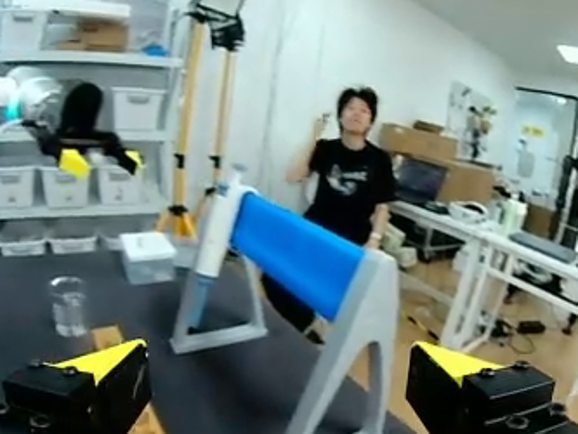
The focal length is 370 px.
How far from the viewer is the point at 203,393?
1.480ft

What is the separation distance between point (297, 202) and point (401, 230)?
1.096 m

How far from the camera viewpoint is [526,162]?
14.009 feet

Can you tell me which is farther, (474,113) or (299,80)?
(474,113)

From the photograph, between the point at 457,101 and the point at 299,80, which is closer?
the point at 299,80

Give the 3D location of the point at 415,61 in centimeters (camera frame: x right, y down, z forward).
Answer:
(137.3, -167.5, 354.2)

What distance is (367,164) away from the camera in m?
1.653

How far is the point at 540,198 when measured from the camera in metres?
3.510

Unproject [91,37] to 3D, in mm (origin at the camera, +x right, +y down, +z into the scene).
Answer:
(-1137, -1041, 1708)

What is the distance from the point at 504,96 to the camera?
477.6 cm

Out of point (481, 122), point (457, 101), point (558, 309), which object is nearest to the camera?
point (558, 309)

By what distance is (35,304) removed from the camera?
554 millimetres

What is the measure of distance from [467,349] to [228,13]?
2313mm

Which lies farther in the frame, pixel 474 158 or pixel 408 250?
pixel 474 158

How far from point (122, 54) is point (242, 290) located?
1.564 m

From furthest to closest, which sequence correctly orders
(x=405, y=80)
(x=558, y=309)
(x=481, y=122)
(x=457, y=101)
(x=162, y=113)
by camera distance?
(x=481, y=122) → (x=457, y=101) → (x=405, y=80) → (x=558, y=309) → (x=162, y=113)

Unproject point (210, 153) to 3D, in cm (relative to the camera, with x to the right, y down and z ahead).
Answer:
(-57.2, -46.6, 262.1)

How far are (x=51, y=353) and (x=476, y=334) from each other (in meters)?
2.294

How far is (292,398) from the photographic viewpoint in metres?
0.467

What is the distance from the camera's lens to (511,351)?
6.197 ft

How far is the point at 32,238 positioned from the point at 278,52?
2209mm

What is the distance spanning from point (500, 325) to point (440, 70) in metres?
2.961

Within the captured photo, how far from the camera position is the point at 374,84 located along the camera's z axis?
10.862 ft
